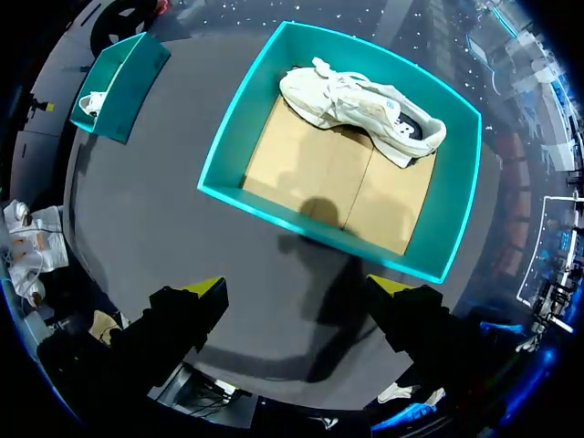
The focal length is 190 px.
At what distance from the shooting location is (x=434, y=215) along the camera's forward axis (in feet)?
0.935

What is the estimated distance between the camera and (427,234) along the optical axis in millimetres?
290

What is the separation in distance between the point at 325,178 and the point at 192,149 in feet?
0.949

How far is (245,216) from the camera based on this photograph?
0.365 m

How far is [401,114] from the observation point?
276 mm

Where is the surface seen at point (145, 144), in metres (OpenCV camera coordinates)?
(-0.393, -0.170, 0.371)

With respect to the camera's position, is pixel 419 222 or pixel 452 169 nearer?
pixel 452 169

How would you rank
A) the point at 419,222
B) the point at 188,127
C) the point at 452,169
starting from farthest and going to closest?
1. the point at 188,127
2. the point at 419,222
3. the point at 452,169

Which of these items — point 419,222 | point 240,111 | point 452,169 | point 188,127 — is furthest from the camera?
point 188,127

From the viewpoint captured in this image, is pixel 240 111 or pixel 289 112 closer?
pixel 240 111

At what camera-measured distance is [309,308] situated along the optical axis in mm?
370

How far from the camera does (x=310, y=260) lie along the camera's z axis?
362 millimetres

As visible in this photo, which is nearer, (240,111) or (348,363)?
(240,111)

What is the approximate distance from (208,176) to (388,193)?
0.307 metres

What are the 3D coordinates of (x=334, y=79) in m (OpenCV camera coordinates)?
(0.057, -0.196, 0.240)

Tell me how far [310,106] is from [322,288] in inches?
13.30

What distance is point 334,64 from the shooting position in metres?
0.278

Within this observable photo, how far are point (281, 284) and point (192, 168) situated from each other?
0.305m

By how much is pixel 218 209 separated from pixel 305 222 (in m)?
0.195

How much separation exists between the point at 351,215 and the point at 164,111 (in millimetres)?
508

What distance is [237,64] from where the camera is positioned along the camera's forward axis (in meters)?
0.344

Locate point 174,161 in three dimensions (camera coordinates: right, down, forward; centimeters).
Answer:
(-27.5, -11.1, 36.8)

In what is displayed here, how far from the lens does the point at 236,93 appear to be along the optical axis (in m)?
0.212
